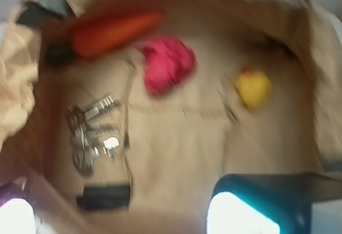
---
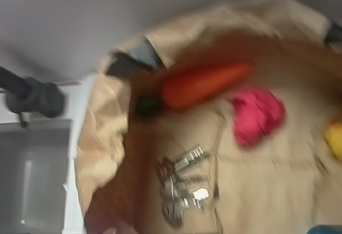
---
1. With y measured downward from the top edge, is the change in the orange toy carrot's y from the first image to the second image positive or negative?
positive
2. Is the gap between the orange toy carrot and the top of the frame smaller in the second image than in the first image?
no
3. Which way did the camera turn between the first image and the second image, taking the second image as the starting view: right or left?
right
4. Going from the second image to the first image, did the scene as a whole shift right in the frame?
no
